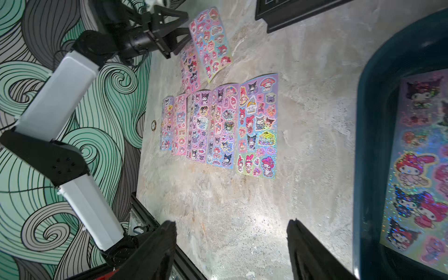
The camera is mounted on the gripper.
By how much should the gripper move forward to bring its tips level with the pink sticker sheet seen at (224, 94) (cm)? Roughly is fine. 28 centimetres.
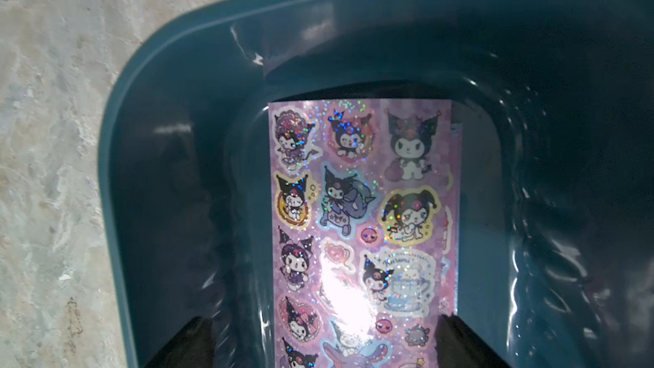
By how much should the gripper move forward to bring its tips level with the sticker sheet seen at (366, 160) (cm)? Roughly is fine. 5 centimetres.
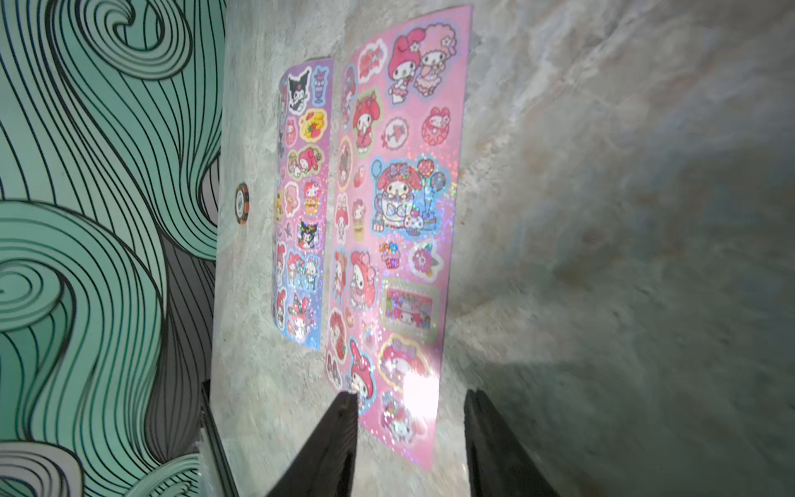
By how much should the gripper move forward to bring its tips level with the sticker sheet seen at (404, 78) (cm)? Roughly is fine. 7 centimetres.
